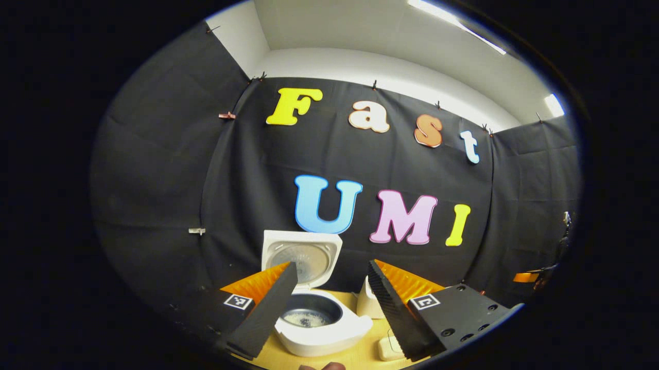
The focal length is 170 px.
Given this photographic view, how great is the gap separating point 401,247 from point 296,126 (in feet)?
3.032

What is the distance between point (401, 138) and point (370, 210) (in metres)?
0.488

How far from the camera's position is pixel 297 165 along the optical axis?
80.0 cm

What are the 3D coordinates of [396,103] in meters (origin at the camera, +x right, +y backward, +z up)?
(0.415, -0.850, 0.611)

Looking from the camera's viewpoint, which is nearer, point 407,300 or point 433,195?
point 407,300

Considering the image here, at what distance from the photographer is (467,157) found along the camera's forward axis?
0.810m

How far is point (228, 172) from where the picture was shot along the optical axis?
790mm

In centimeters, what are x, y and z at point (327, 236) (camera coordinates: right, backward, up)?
(-0.9, -45.4, -15.6)

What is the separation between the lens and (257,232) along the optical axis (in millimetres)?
759

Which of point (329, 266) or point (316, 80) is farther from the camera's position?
point (316, 80)

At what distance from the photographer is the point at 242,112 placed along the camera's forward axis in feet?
2.681

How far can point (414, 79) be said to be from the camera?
0.912 metres

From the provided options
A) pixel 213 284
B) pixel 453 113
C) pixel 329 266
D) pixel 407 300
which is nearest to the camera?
pixel 407 300

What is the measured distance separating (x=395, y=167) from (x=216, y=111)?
3.485 ft

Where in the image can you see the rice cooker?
[319,324]

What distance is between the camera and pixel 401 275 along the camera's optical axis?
0.350 ft

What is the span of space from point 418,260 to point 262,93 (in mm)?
1494

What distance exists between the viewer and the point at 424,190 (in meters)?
0.791
